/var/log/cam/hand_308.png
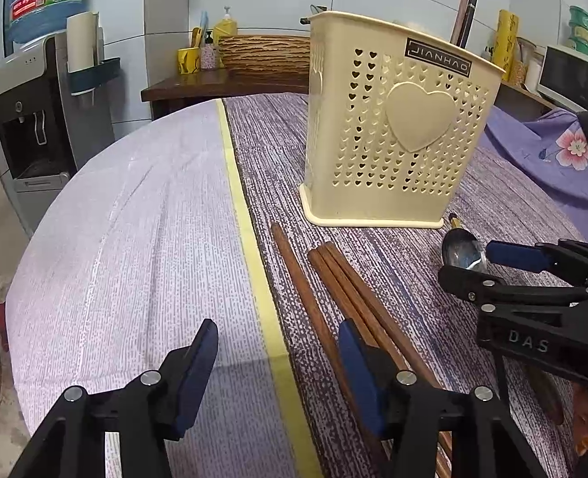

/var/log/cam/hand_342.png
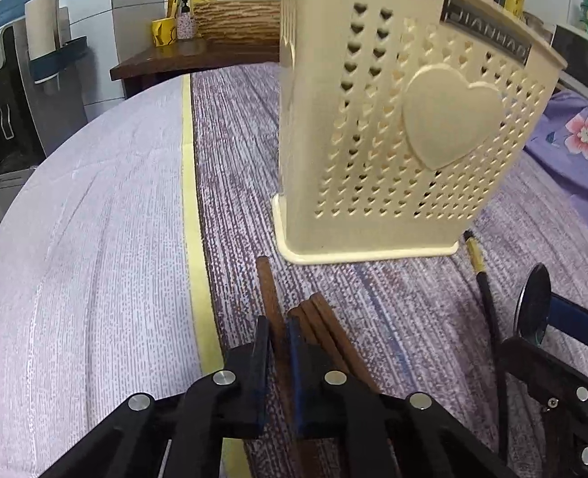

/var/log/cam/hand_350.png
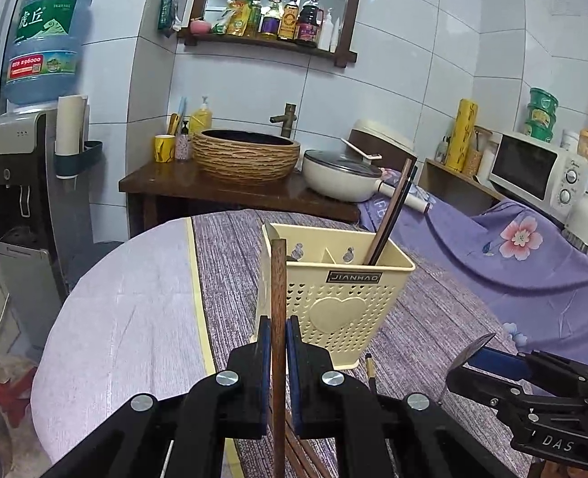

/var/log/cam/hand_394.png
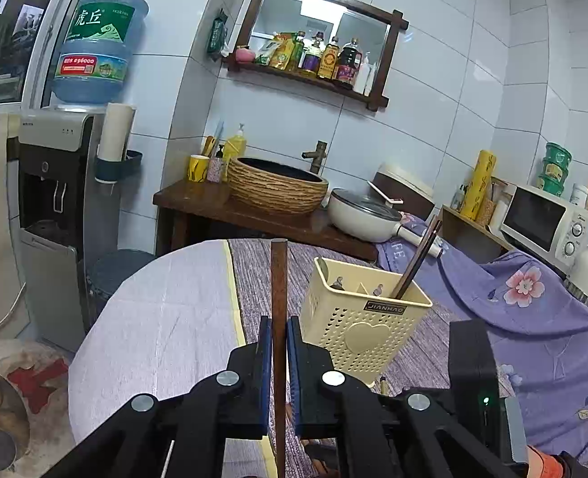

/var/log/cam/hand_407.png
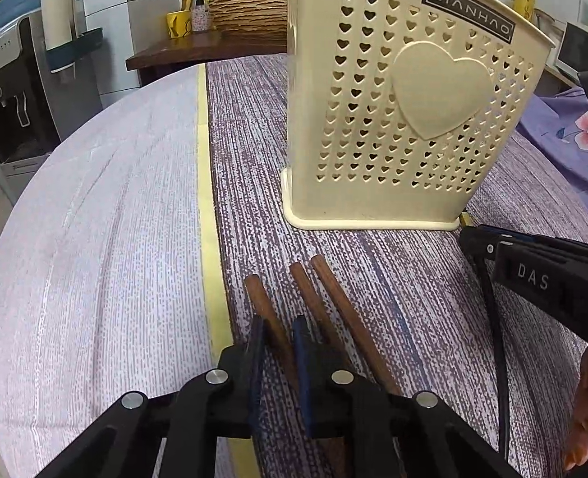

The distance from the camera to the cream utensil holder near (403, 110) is 11.0cm.
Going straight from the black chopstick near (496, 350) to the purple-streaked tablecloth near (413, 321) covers 6.2cm.
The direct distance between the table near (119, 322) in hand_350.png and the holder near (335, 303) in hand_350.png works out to 26.5cm.
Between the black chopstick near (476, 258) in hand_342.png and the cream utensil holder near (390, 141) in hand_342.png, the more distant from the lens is the black chopstick.
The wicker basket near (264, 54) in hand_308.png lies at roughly 64.0cm from the camera.
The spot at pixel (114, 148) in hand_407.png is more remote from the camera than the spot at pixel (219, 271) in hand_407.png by 7.5cm.
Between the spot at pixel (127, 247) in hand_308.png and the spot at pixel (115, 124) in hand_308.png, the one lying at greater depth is the spot at pixel (115, 124) in hand_308.png.
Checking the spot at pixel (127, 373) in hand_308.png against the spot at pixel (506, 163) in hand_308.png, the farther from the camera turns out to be the spot at pixel (506, 163) in hand_308.png.
